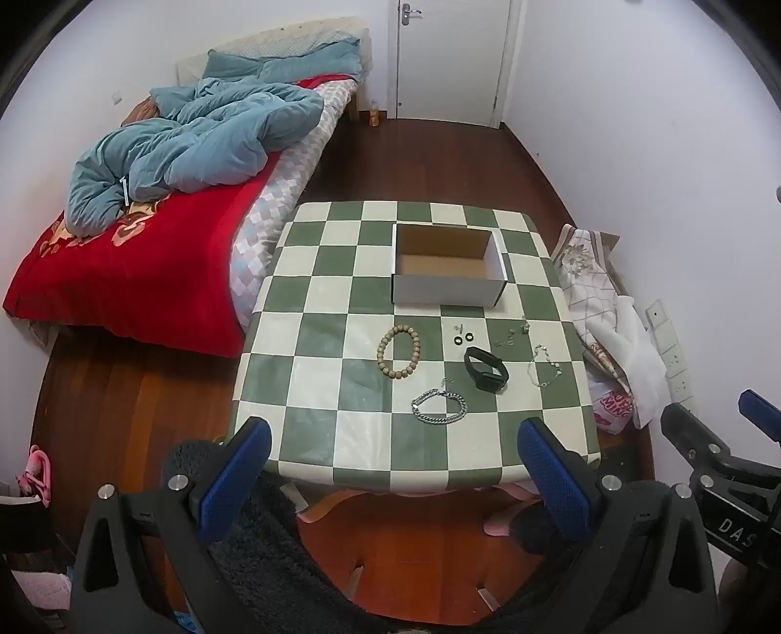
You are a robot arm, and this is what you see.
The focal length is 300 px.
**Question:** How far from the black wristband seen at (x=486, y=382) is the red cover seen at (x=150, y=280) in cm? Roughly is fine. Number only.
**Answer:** 73

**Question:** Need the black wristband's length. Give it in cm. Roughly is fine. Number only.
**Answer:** 8

